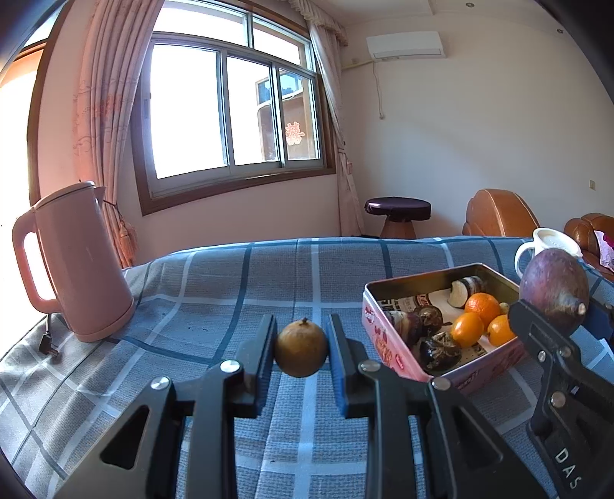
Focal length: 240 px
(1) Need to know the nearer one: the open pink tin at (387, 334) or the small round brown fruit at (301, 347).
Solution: the small round brown fruit
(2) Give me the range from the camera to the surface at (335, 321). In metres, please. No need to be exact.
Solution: 0.11 meters
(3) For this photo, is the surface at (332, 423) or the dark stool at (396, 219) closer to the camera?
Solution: the surface at (332, 423)
